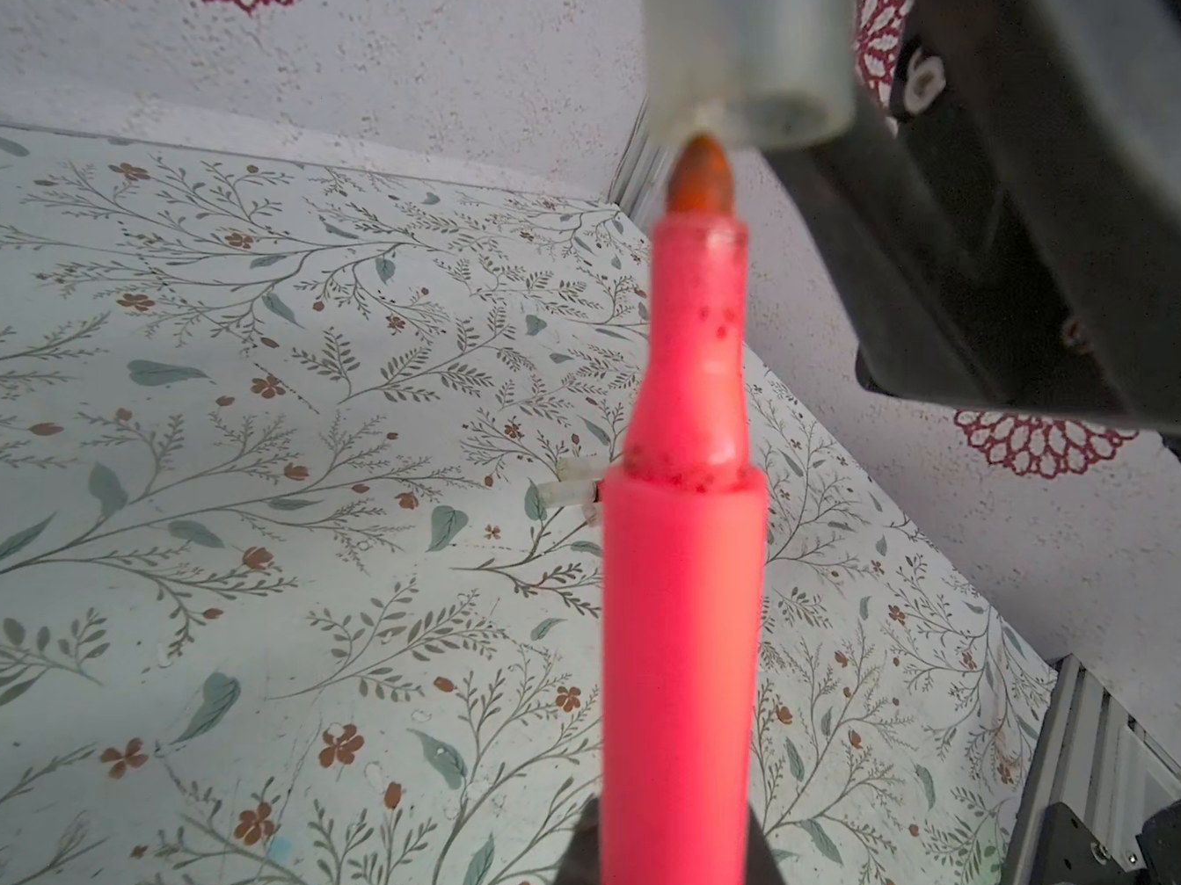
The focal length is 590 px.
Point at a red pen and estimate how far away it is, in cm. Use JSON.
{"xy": [682, 494], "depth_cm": 5.0}
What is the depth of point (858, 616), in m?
0.47
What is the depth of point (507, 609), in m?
0.32
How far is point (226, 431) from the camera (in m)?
0.31
